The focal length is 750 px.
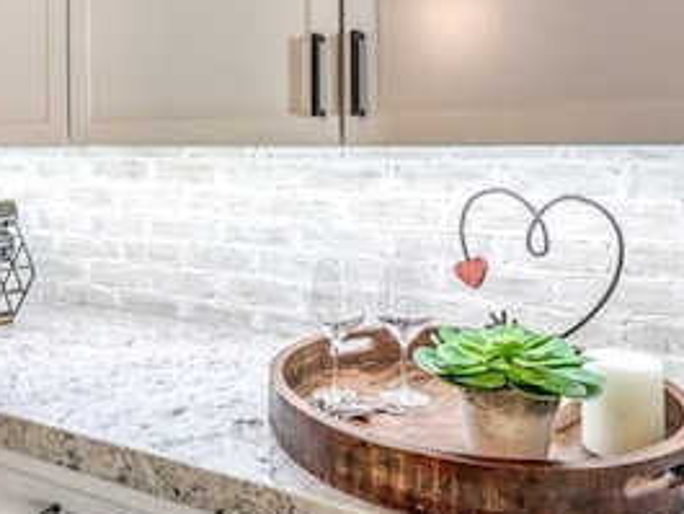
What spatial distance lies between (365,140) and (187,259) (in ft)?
2.39

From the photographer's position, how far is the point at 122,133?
1476 millimetres

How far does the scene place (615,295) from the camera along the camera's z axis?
1.51 meters

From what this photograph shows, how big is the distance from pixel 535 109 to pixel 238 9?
0.55m

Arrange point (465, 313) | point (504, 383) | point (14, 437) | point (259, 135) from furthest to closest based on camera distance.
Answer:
point (465, 313), point (259, 135), point (14, 437), point (504, 383)

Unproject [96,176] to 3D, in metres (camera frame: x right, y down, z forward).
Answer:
(-0.67, -0.22, 1.92)

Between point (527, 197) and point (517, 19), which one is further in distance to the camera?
point (527, 197)

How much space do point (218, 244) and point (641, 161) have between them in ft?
2.99

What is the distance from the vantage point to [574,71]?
1.18m

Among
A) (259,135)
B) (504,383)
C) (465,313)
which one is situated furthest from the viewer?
(465,313)

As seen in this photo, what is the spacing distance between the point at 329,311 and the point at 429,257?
0.43m

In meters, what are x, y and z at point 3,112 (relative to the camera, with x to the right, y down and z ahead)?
(-0.78, -0.33, 1.60)

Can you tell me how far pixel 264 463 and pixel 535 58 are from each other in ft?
2.37

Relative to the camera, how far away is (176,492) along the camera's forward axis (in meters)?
1.03

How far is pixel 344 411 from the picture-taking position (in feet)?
3.81

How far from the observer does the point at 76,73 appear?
151 centimetres

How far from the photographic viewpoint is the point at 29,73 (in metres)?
1.56

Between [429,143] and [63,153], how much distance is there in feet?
3.76

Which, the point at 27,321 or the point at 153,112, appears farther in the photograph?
the point at 27,321

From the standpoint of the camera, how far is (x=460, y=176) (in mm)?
1580

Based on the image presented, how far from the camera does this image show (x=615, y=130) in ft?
3.82

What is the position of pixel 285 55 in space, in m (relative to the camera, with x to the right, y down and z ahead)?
(-0.11, -0.36, 1.33)

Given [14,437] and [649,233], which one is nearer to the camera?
[14,437]
